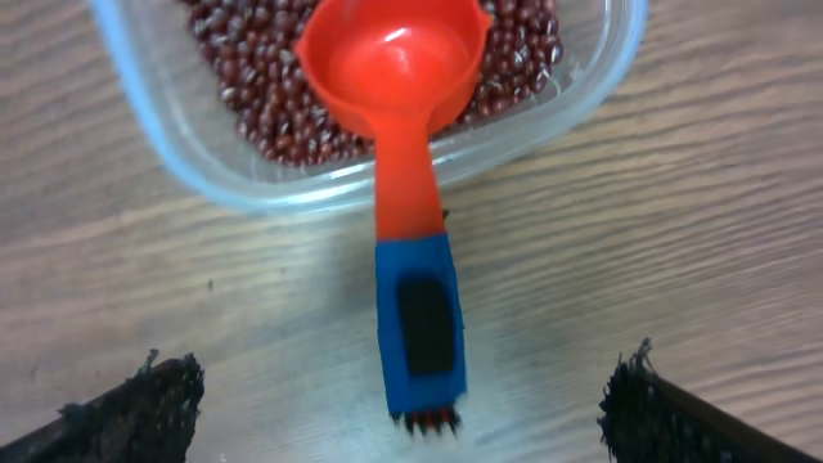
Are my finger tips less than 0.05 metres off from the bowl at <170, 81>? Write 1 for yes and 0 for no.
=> 0
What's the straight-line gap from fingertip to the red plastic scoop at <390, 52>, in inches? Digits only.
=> 5.1
